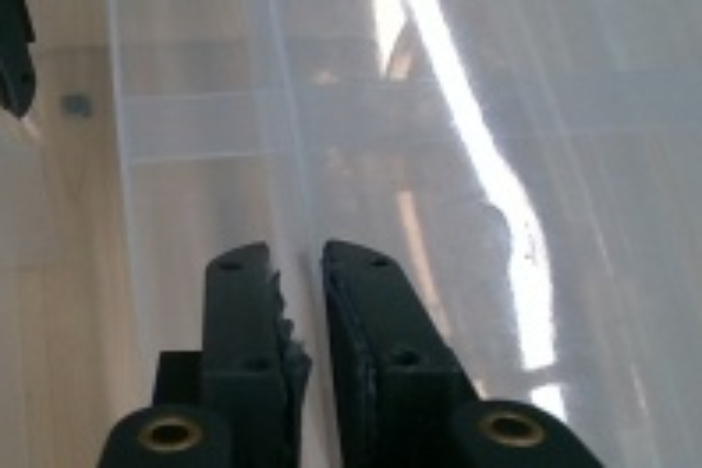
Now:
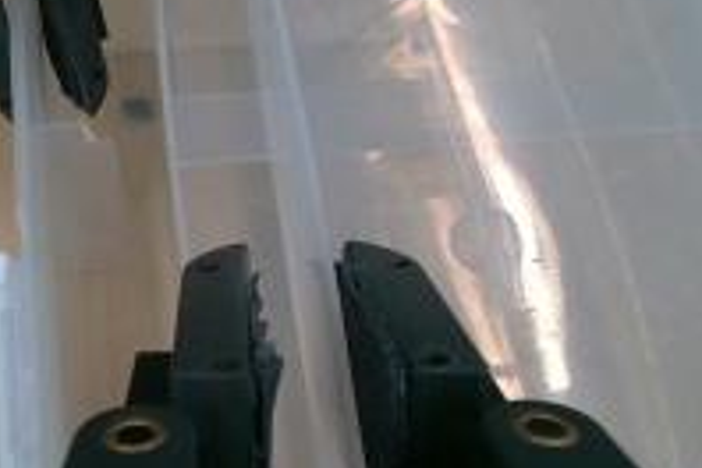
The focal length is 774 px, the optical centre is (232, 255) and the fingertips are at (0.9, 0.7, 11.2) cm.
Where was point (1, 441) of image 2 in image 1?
out of view
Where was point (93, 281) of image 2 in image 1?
[30, 278]
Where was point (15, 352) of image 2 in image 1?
out of view
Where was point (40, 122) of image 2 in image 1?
out of view
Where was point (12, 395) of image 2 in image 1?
out of view
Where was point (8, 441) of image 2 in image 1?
out of view
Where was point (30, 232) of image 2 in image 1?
out of view
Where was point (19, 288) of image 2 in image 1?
out of view
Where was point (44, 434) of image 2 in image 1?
out of view
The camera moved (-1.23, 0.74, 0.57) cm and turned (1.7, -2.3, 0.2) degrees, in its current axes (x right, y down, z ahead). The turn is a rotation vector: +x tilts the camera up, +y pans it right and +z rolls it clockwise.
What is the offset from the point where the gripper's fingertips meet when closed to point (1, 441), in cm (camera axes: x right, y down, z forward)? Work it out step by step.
In image 1: out of view, so can't triangulate
Estimated depth ~ 16.2 cm
Right of the camera = (x - centre x) * depth / focal length = (1 - 232) * 16.2 / 774 = -4.8 cm
Down from the camera = (y - centre y) * depth / focal length = (441 - 255) * 16.2 / 774 = 3.9 cm
From the fingertips = (right, down, depth) - fingertips = (-4.8, 3.9, 16.2) - (0.9, 0.7, 11.2) = (-5.7, 3.2, 5.0) cm
If I closed now, would that point be between the fingertips? no
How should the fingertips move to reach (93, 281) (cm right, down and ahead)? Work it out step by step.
In image 1: (30, 278)
Lens distortion: small
Corrected for the turn = (30, 278) rotated by (-1.7, 2.3, -0.2) degrees = (63, 301)
Shift in x = 63 - 93 = -30 px
Pixels from centre = 63 - 232 = -169 px
Depth = (focal length * move right - pixels from centre * move ahead) / shift = (774 * (-1.23) - (-169) * 0.57) / (-30) = (-952.02 - (-96.33)) / (-30) = -855.69 / (-30) = 28.5 cm
Right of the camera = (x - centre x) * depth / focal length = (93 - 232) * 28.5 / 774 = -5.1 cm
Down from the camera = (y - centre y) * depth / focal length = (281 - 255) * 28.5 / 774 = 1.0 cm
From the fingertips = (right, down, depth) - fingertips = (-5.1, 1.0, 28.5) - (0.9, 0.7, 11.2) = (-6.0, 0.3, 17.3) cm
If I closed now, would that point be between the fingertips? no
